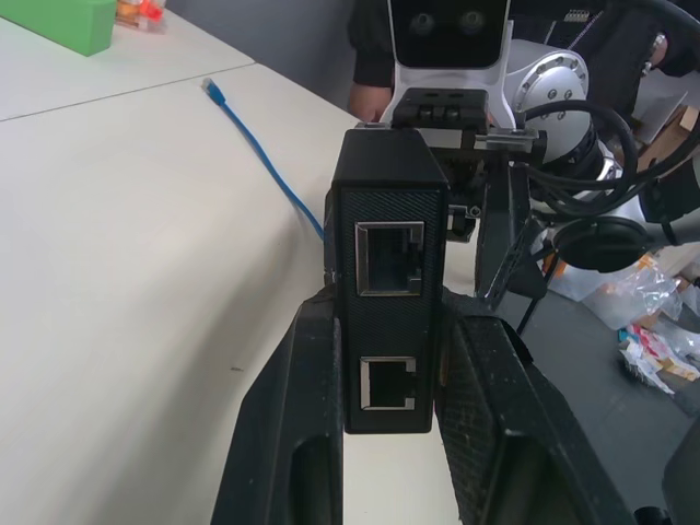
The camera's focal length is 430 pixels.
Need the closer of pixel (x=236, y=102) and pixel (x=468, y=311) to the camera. That would be pixel (x=468, y=311).
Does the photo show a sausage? no
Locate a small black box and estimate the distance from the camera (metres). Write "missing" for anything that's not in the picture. (x=388, y=264), 0.081 metres
